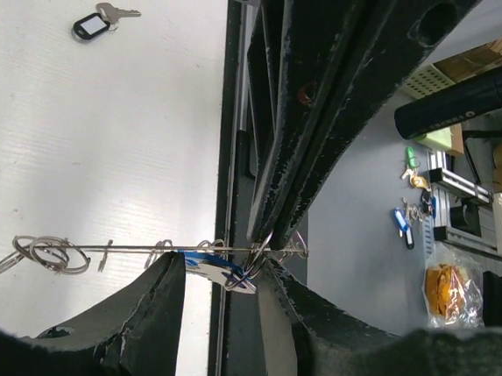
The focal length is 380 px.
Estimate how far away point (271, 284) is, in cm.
11.6
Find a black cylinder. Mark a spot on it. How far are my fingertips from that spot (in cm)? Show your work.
Where the fingertips would meet: at (220, 260), depth ≈ 14.9 cm
Black cylinder: at (498, 88), depth ≈ 62.0 cm
Ahead = object depth - fingertip depth = 62.0 - 14.9 = 47.1 cm
Right of the fingertips ≈ 45.5 cm
Down from the fingertips ≈ -22.5 cm
Distance = √(ahead² + right² + down²) = √(47.1² + 45.5² + (-22.5)²) = 69.2 cm
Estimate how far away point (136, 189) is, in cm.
40.8
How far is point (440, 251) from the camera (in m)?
0.761
